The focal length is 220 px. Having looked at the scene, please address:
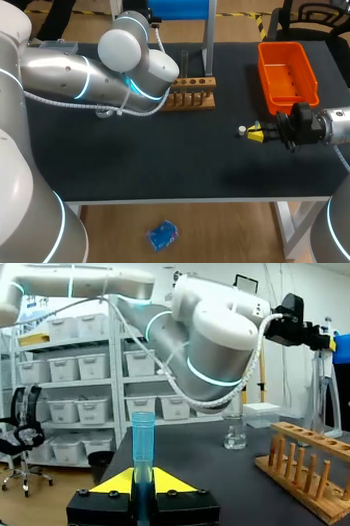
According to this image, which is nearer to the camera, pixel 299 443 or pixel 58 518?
pixel 299 443

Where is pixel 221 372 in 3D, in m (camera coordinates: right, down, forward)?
(0.074, -0.034, 0.339)

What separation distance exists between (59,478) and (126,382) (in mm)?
1191

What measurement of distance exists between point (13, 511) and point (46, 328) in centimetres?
179.7

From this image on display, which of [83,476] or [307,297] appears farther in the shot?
[307,297]

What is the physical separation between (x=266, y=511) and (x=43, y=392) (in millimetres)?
2606

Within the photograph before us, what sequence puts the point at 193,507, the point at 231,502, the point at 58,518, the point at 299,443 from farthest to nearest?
1. the point at 58,518
2. the point at 299,443
3. the point at 231,502
4. the point at 193,507

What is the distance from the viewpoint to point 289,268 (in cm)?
255.1

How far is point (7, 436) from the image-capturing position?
5.019ft

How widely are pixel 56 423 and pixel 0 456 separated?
0.995 m

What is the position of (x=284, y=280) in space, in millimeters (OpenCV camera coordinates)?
(1639, -1596, 2553)

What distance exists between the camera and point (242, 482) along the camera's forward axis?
1.182ft

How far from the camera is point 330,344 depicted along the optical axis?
385mm

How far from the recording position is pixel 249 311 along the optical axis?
37.0 centimetres

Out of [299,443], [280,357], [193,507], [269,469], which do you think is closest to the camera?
[193,507]

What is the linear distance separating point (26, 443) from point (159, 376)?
1.318 metres

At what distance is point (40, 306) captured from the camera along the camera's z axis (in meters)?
2.323

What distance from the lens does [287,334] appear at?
0.395 metres

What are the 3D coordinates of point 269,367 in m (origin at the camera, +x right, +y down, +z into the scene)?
(1.185, -0.326, 2.541)

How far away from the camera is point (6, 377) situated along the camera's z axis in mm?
1992

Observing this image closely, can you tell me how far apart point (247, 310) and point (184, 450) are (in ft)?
1.211

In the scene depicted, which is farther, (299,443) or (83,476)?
(83,476)

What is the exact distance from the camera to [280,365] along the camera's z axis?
2.556m
